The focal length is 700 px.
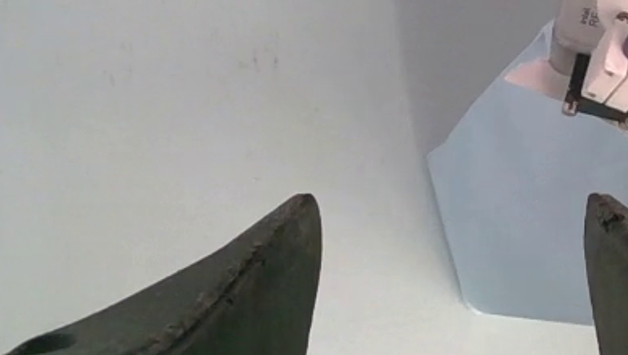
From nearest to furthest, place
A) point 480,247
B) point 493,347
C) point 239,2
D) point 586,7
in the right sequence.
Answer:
point 586,7, point 480,247, point 493,347, point 239,2

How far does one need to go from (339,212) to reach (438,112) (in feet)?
0.317

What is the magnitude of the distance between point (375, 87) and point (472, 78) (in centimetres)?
7.0

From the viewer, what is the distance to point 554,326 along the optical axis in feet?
1.477

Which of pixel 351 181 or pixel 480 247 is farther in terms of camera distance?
pixel 351 181

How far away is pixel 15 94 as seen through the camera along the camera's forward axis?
1.556ft

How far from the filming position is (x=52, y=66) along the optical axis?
47.8cm

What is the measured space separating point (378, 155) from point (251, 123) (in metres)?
0.086

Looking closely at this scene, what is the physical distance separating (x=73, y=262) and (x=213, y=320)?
1.279 ft

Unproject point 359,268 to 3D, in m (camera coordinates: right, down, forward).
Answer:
(0.031, 0.059, 0.456)

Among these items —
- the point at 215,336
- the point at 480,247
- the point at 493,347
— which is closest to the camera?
the point at 215,336

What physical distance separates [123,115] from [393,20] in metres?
0.188

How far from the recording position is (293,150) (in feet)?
1.539

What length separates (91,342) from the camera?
8.2cm

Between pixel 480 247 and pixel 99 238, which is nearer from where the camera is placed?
pixel 480 247

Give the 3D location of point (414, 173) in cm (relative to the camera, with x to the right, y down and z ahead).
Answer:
(6.8, -0.3, 46.7)

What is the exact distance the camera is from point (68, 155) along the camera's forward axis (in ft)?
1.535

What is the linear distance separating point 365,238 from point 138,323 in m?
0.376

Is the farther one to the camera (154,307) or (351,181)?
(351,181)

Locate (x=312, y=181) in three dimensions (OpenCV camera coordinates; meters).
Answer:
(0.001, 0.002, 0.466)

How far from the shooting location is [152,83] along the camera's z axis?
0.477m

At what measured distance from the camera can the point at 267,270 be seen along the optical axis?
0.110 metres

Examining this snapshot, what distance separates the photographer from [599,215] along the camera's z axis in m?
0.127
